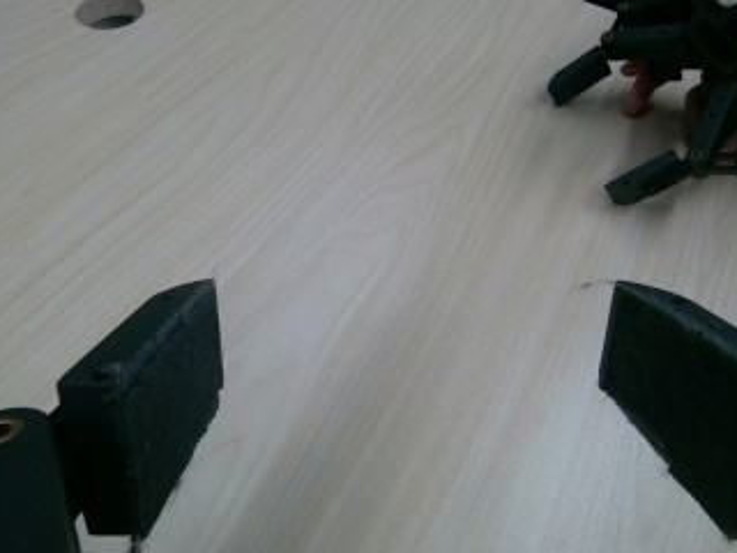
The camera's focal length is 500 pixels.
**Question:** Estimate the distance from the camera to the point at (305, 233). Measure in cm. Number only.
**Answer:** 27.8

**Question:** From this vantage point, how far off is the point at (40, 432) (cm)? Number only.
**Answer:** 6.1

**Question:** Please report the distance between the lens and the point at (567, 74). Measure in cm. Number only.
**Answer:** 33.5

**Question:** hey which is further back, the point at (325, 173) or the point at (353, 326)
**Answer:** point at (325, 173)

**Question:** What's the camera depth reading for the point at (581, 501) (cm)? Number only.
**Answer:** 21.4

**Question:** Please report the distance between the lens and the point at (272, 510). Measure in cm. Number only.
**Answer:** 20.3

